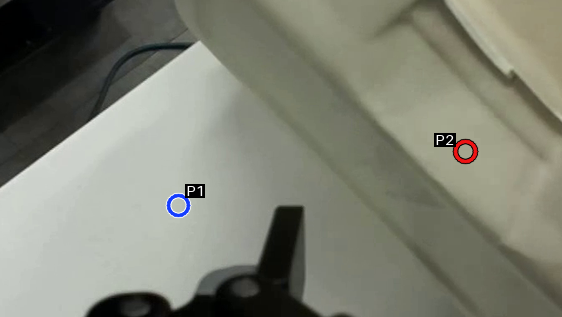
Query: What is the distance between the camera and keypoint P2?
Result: 6.1 inches
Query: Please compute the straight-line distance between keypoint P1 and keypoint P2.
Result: 7.2 inches
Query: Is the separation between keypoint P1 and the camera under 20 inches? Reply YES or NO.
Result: YES
